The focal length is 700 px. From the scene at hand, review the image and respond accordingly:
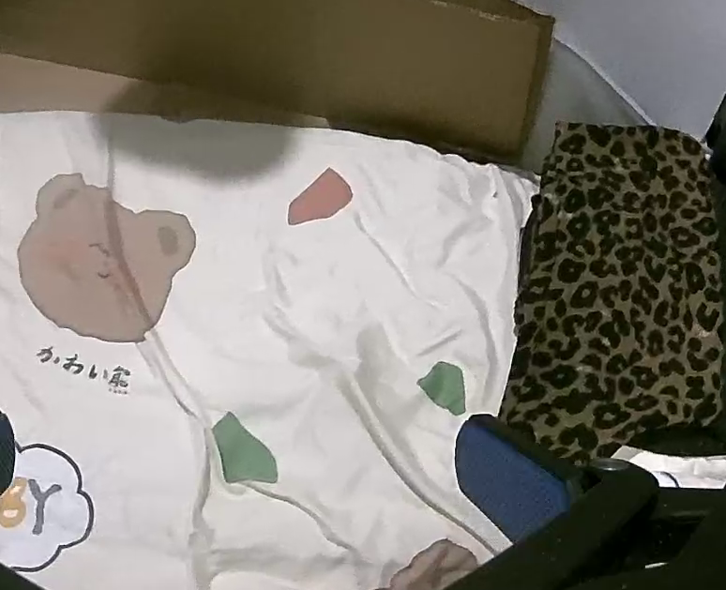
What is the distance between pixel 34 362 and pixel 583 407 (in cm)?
49.6

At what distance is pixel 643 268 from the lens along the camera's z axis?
595 mm

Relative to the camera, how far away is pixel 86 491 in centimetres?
54.6

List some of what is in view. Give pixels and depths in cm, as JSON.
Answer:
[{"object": "sheet", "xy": [350, 275], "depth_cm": 67.6}]

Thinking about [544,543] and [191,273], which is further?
[191,273]

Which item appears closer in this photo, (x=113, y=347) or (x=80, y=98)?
(x=113, y=347)

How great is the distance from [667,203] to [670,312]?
119 mm

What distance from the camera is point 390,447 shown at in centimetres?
58.0

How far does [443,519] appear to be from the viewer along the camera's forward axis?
0.551 metres

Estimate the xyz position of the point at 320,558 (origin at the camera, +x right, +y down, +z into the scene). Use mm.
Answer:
(-29, 210, 531)

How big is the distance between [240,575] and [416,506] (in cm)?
15.2

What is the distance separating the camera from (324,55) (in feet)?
2.363

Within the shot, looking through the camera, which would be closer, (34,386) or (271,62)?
(34,386)

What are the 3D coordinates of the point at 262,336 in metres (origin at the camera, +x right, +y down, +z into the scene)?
(-0.092, 0.038, 0.636)

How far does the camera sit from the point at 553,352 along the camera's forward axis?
575 mm

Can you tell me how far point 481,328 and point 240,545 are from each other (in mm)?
286

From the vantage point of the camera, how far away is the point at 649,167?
0.660 m

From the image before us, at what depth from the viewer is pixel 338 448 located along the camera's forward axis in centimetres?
58.2
